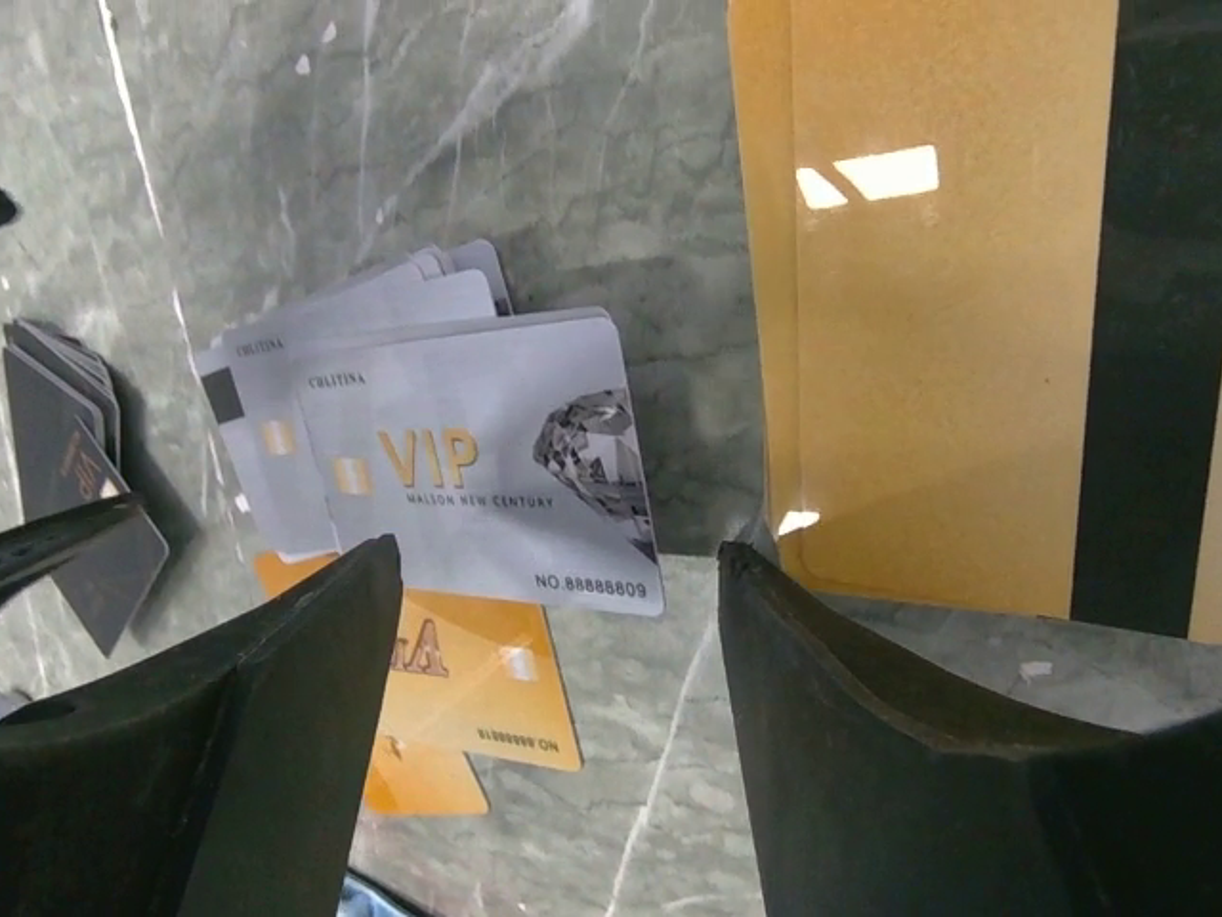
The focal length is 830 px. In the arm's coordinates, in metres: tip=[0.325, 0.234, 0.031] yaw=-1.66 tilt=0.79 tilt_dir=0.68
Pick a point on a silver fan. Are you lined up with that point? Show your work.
Silver fan: pixel (468, 469)
Going straight down, the gripper lands at: (573, 547)
Error right in the image ≈ -0.024 m
Error up in the image ≈ 0.011 m
Image right, in the arm's axes = (cos(yaw), sin(yaw)) = (cos(-1.66), sin(-1.66)) = (-0.089, -0.996)
Image up, in the arm's axes = (-sin(yaw), cos(yaw)) = (0.996, -0.089)
Move = error right · image right + error up · image up = -0.024 · (-0.089, -0.996) + 0.011 · (0.996, -0.089) = (0.013, 0.023) m
Target = tip + move = (0.325, 0.234) + (0.013, 0.023) = (0.338, 0.257) m
Distance to move = √(0.013² + 0.023²) = 0.026 m
Lined up (within 0.02 m)? 0.026 ≥ 0.02, so no
